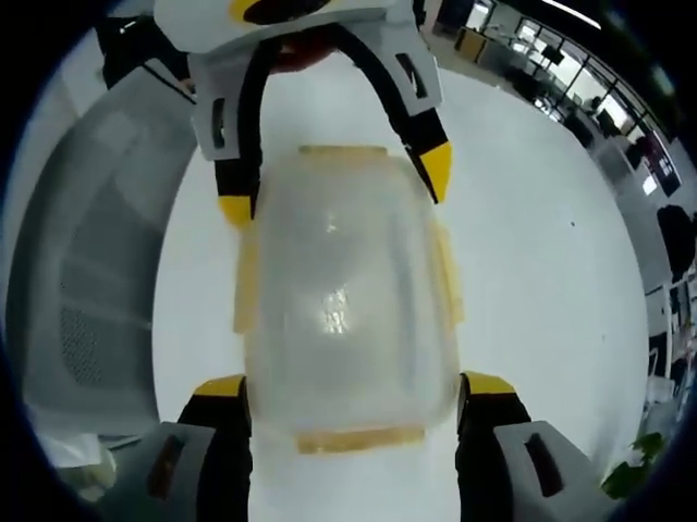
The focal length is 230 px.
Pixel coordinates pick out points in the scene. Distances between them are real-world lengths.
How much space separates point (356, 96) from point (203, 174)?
25.3 cm

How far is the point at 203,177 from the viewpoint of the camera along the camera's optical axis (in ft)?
0.699

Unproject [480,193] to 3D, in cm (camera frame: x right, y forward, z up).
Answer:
(15.7, 24.0, 9.2)

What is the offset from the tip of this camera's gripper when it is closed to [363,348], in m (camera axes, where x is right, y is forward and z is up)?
(-0.005, 0.005, 0.007)

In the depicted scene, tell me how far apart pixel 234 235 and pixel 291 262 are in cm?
9.0

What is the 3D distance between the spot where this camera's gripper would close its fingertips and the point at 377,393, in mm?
22

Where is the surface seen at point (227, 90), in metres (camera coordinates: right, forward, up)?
(-0.058, 0.072, 0.083)

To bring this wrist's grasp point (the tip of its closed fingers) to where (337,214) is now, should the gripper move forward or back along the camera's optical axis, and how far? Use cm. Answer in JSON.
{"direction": "forward", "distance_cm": 2.7}

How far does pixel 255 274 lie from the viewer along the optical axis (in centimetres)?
14.2

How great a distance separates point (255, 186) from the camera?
0.119m

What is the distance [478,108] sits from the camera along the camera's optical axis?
33.5 centimetres

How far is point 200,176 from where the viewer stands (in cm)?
21.3

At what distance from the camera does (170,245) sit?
7.21 inches

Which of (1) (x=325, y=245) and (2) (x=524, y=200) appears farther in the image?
(2) (x=524, y=200)

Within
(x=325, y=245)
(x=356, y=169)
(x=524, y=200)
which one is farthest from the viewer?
(x=524, y=200)

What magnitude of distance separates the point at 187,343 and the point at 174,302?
0.133ft

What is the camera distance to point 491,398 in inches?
2.78

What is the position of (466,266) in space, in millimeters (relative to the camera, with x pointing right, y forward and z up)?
(111, 203, 1)

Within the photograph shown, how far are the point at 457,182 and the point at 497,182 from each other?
2.89 inches

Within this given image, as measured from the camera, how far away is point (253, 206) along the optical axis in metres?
0.127

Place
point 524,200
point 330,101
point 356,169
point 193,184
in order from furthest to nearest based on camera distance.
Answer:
point 330,101
point 524,200
point 193,184
point 356,169

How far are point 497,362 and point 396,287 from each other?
13.6 cm

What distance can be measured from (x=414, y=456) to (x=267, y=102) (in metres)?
0.469

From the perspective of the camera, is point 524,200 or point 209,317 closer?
point 209,317

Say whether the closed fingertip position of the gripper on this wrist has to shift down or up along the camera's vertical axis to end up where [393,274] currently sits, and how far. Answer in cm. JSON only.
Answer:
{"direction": "up", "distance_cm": 5.1}

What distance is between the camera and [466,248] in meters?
0.210
